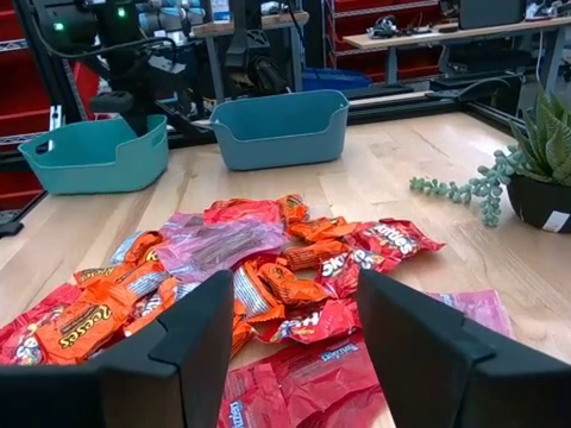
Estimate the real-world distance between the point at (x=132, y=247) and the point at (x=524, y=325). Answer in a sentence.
The distance from the point at (x=132, y=247) to the point at (x=524, y=325) is 34.4 cm.
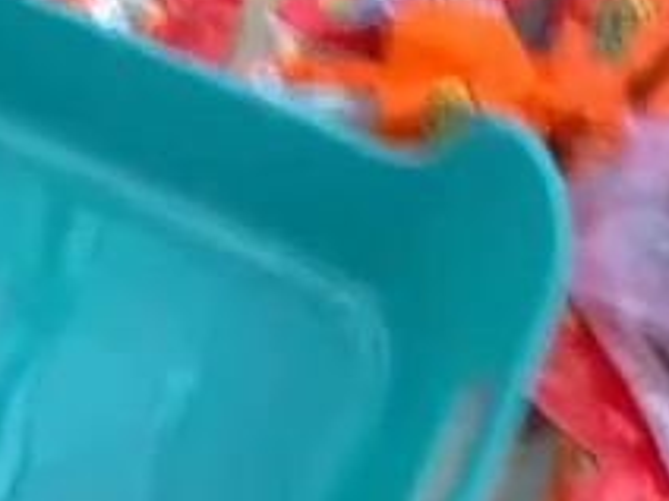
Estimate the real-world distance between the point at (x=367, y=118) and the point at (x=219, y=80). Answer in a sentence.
The distance from the point at (x=367, y=118) to the point at (x=219, y=80) is 5.6 cm.
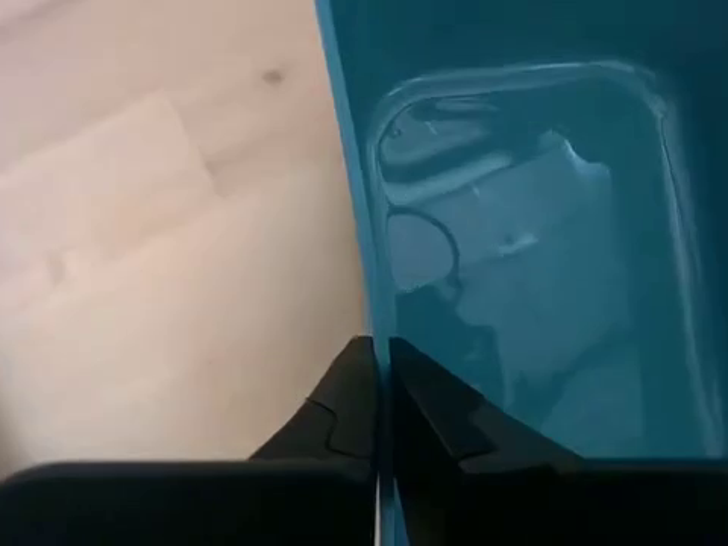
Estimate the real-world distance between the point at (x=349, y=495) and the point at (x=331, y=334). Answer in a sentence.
The distance from the point at (x=349, y=495) to the point at (x=331, y=334) is 13.2 cm.
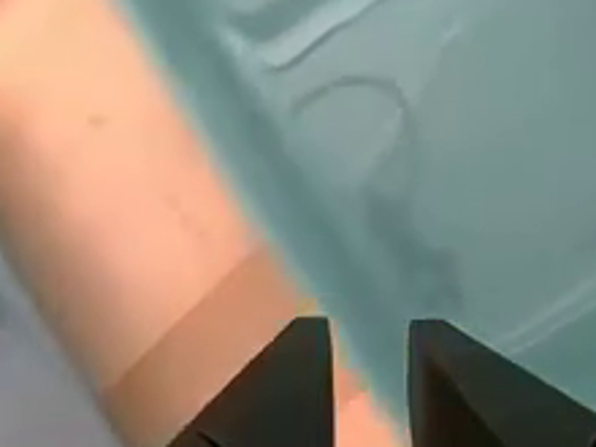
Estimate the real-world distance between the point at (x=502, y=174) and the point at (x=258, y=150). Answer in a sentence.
The distance from the point at (x=502, y=174) to the point at (x=258, y=150) is 6.7 cm.
